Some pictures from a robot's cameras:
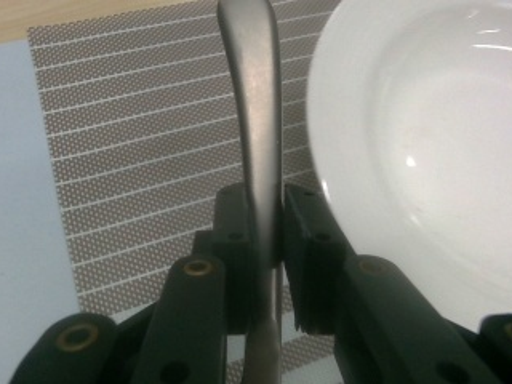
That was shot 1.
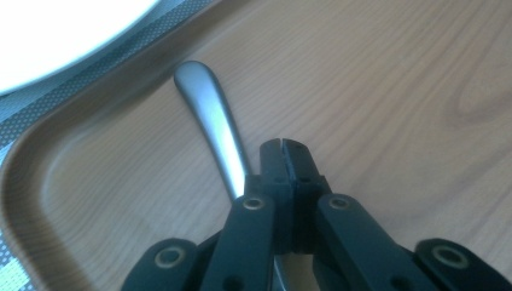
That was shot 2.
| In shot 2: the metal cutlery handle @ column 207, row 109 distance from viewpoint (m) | 0.103 |
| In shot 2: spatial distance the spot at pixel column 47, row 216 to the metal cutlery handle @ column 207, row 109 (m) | 0.077 |
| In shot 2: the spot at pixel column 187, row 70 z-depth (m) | 0.118 |
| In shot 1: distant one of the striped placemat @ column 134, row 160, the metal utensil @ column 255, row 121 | striped placemat |
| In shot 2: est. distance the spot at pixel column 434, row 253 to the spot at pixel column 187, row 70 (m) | 0.109 |
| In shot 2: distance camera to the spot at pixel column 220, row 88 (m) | 0.120 |
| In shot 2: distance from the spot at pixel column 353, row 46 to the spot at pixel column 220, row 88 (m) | 0.075 |
